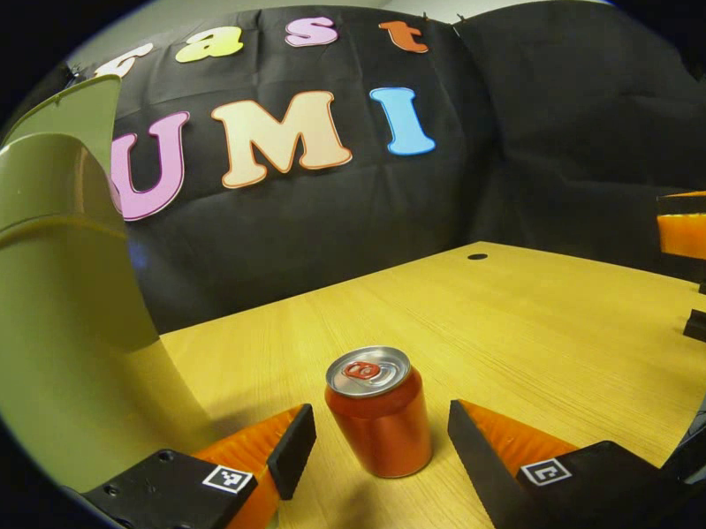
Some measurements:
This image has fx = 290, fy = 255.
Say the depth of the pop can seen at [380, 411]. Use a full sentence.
The pop can seen at [380, 411] is at a depth of 12.7 cm.
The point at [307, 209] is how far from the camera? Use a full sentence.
From the lens, the point at [307, 209] is about 66.3 cm away.
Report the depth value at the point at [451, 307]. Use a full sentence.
Relative to the camera, the point at [451, 307] sits at a depth of 44.0 cm.
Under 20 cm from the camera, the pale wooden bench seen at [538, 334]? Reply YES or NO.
NO
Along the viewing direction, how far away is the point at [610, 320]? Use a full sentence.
From the viewpoint of this photo, the point at [610, 320] is 25.8 cm away.
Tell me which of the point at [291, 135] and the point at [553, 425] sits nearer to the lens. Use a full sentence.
Of the point at [553, 425] and the point at [291, 135], the one nearer the lens is the point at [553, 425].
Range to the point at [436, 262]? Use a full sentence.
The depth at the point at [436, 262] is 72.1 cm.
